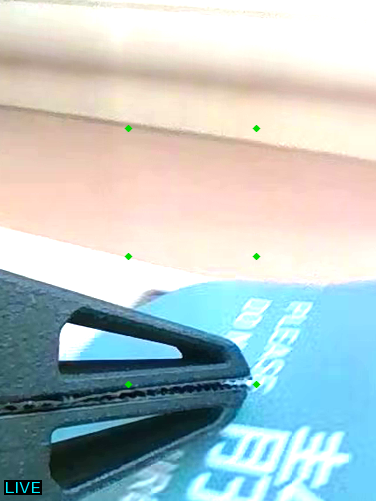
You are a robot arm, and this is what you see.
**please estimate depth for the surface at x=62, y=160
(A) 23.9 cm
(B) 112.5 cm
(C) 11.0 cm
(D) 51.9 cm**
D

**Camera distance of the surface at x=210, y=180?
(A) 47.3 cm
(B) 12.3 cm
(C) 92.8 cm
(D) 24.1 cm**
A

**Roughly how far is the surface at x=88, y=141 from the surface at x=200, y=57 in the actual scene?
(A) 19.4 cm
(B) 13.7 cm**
B

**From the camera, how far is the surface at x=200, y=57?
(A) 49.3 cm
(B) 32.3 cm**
A

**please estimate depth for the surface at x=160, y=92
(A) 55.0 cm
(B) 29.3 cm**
A

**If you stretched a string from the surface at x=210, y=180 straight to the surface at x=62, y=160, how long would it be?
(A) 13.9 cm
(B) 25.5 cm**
A

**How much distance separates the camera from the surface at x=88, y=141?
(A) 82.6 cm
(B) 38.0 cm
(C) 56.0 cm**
C

